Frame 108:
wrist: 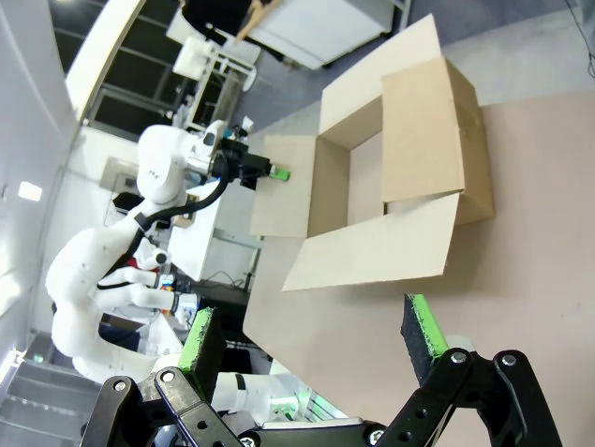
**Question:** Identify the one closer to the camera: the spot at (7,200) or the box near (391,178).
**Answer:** The box near (391,178)

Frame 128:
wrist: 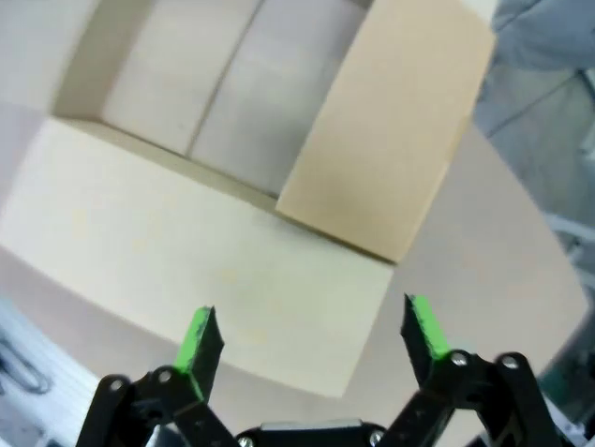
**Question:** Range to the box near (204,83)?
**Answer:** 0.33 metres

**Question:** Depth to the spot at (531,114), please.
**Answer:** 1.28 metres

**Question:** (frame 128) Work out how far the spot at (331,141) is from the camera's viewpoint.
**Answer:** 0.24 metres

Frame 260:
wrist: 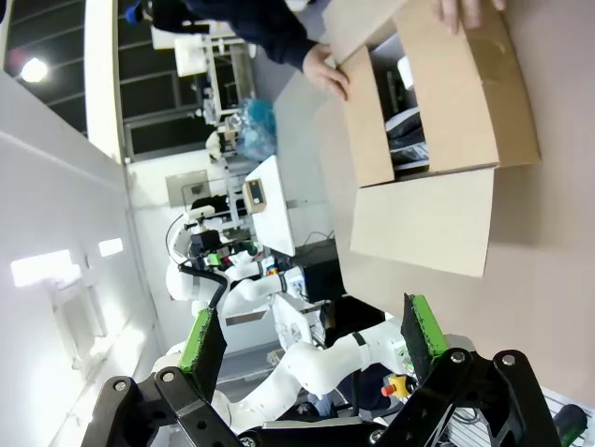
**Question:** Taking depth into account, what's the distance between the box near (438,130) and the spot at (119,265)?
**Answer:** 4.11 metres

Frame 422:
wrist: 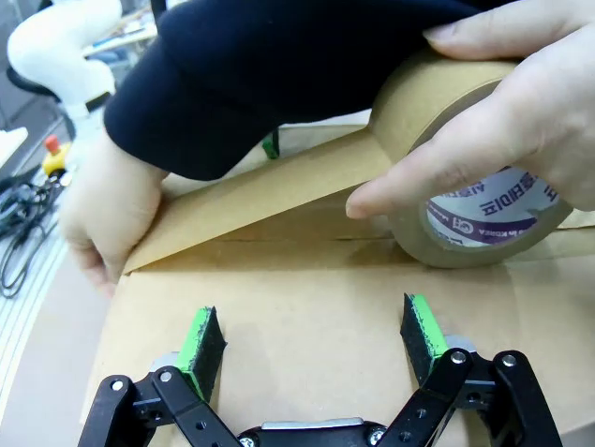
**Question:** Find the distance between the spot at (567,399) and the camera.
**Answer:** 0.10 metres

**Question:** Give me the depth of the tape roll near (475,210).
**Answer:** 0.15 metres

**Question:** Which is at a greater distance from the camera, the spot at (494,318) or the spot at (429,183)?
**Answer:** The spot at (494,318)

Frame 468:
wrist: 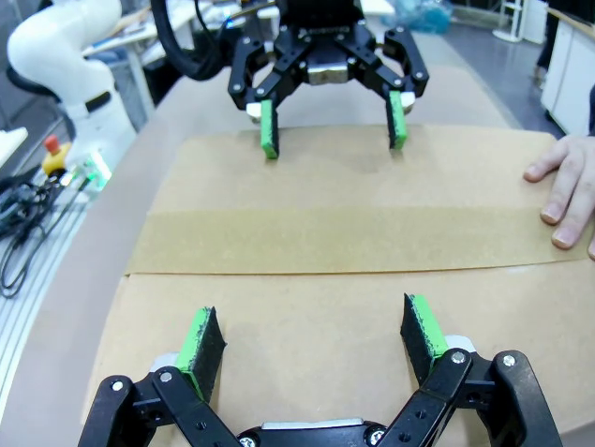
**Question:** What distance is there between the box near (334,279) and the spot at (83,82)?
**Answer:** 0.57 metres

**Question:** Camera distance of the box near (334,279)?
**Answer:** 0.17 metres

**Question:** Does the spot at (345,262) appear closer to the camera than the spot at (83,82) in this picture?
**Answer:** Yes

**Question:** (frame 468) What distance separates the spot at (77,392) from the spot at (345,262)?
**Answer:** 0.25 metres

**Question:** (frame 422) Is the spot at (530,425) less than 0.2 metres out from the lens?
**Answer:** Yes

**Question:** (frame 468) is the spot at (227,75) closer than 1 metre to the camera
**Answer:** Yes

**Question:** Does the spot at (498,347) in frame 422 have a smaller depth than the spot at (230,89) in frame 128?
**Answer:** Yes

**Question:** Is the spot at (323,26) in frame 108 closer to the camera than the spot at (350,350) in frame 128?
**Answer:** No

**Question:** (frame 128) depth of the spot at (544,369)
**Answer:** 0.47 metres

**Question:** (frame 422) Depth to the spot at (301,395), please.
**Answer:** 0.13 metres

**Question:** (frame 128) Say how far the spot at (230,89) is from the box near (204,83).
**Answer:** 0.03 metres

